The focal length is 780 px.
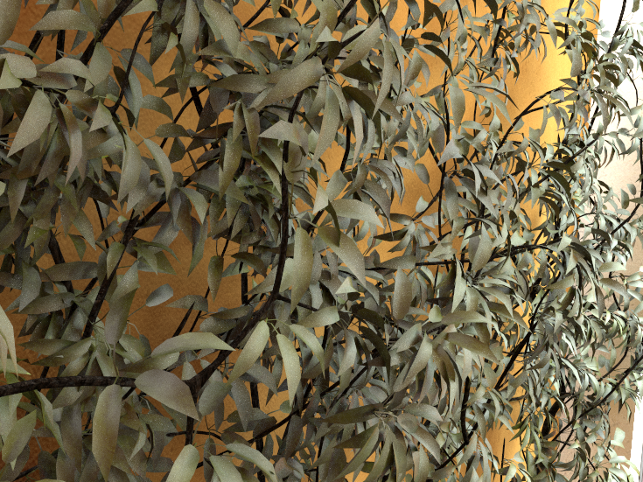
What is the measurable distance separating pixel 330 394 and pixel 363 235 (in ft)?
1.06

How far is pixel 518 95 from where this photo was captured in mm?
2288

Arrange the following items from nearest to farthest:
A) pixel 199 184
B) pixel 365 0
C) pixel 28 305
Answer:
pixel 28 305 < pixel 199 184 < pixel 365 0

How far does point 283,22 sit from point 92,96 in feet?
0.99

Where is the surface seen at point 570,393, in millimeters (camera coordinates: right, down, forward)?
(719, 439, 2238)

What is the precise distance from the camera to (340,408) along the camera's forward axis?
3.67 feet

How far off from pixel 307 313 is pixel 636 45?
1.49m

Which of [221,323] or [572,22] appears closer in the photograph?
[221,323]

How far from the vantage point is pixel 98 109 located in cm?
78

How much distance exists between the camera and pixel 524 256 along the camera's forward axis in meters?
1.42

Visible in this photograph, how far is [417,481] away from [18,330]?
0.67m

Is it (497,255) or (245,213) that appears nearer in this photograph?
(245,213)

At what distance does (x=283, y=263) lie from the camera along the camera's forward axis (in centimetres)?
83

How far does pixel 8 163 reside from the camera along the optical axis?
3.01 feet

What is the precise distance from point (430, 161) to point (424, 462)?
87 centimetres

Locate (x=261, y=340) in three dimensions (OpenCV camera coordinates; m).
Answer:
(-0.06, 0.10, 0.79)

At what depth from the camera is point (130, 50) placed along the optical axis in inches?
36.6

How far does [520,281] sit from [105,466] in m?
0.92

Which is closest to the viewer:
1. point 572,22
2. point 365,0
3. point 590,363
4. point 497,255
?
point 365,0

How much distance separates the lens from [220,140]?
0.97 metres

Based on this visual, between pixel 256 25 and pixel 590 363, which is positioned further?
pixel 590 363

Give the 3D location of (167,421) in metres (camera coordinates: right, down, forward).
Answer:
(-0.21, 0.24, 1.05)

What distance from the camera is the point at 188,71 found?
101cm
